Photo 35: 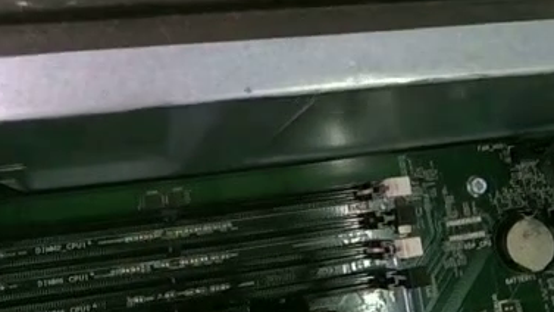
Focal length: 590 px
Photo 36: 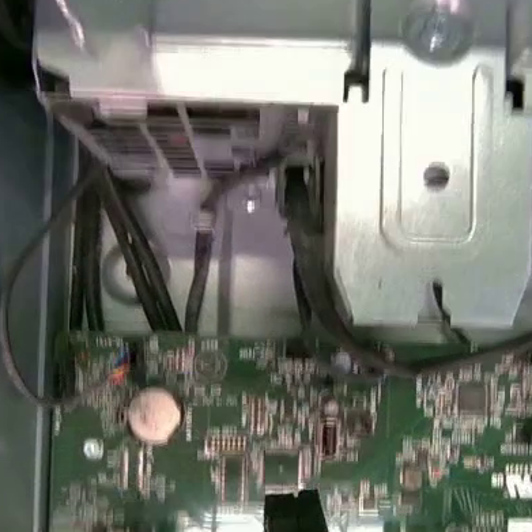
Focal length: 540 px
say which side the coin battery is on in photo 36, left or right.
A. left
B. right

A.

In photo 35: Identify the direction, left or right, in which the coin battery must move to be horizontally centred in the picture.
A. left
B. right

A.

